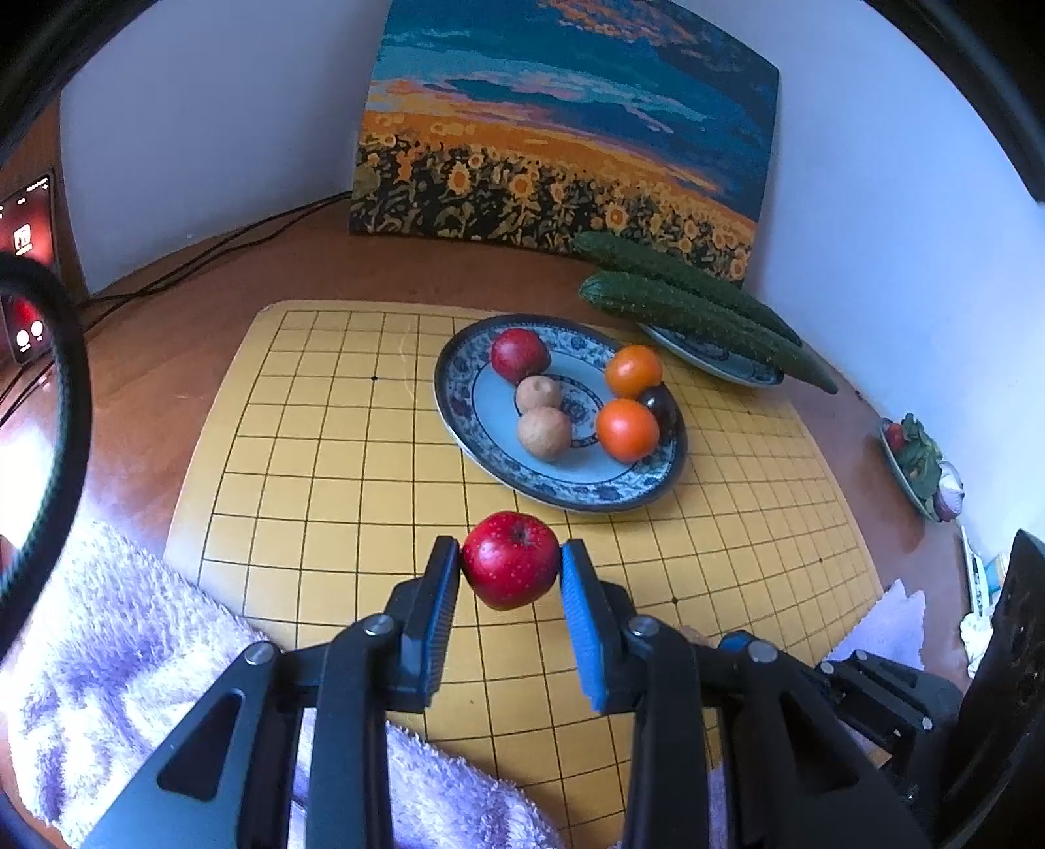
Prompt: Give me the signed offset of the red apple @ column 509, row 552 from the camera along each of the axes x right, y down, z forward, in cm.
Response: (0.1, 3.0, 10.8)

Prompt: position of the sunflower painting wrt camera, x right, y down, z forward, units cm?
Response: (1.2, -31.5, 29.6)

